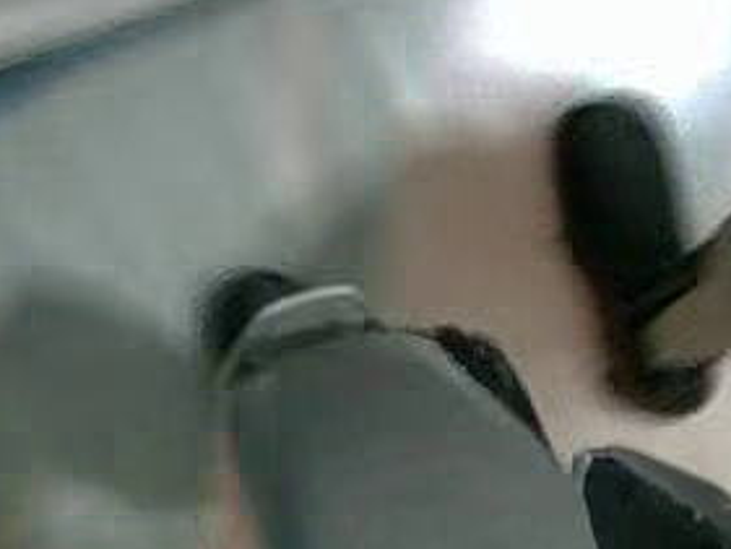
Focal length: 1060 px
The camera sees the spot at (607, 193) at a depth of 67.6 centimeters.
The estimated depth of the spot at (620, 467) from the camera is 11.2 centimeters.
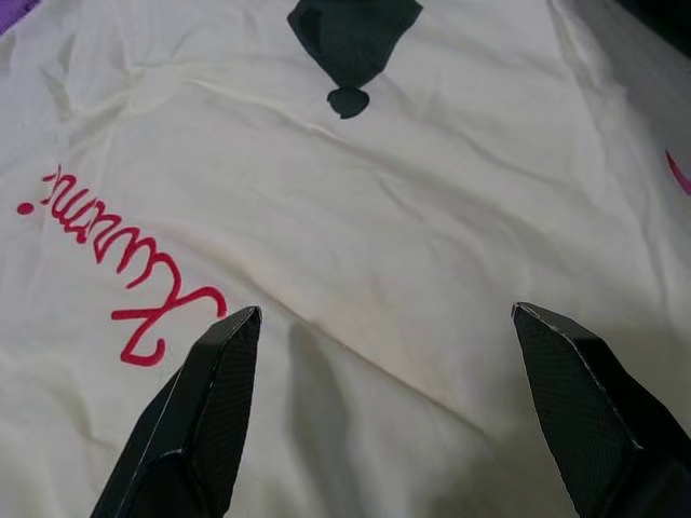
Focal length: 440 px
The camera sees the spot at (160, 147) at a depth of 19.8 centimeters.
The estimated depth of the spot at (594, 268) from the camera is 14.2 centimeters.
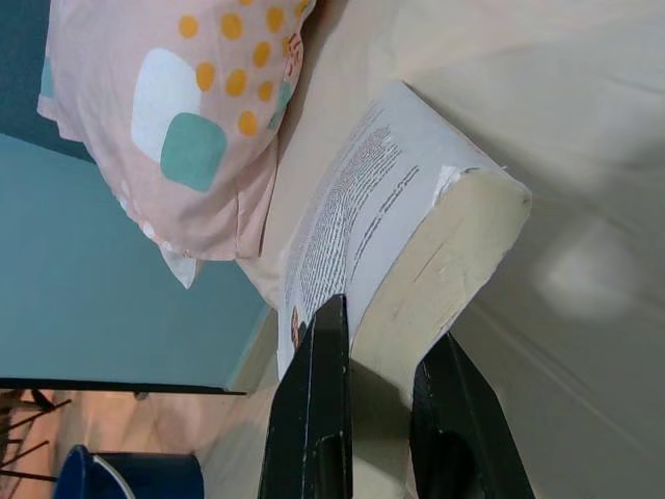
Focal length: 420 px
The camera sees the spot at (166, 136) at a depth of 28.1 centimeters.
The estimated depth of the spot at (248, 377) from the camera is 103.3 centimeters.
